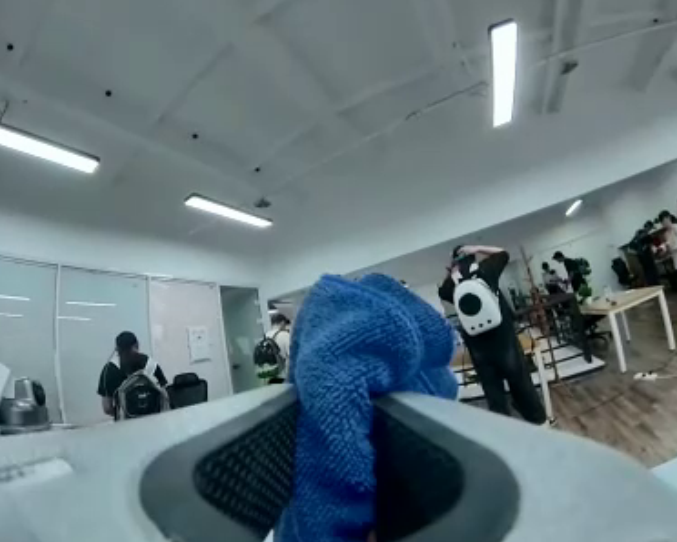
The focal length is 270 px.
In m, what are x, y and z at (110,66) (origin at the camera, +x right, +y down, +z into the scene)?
(-1.938, -1.686, 1.530)

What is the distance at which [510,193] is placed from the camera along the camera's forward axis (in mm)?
3084

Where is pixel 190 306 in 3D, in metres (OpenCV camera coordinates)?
(-1.896, 0.476, 3.264)

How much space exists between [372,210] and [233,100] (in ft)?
7.766

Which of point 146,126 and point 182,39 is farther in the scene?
point 146,126

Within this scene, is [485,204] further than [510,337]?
Yes

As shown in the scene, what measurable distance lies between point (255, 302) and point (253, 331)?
48.3 centimetres

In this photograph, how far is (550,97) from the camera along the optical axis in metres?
2.535

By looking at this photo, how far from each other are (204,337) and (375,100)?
353.9cm

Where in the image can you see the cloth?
(348, 417)

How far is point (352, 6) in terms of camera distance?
64.05 inches

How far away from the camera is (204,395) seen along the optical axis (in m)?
2.791

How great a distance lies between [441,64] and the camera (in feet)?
7.347

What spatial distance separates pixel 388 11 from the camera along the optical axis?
5.562ft

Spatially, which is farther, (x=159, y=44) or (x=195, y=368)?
(x=195, y=368)

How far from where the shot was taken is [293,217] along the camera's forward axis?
452.7 cm

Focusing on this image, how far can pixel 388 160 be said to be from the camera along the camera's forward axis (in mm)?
3755

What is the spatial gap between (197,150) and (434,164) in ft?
10.154
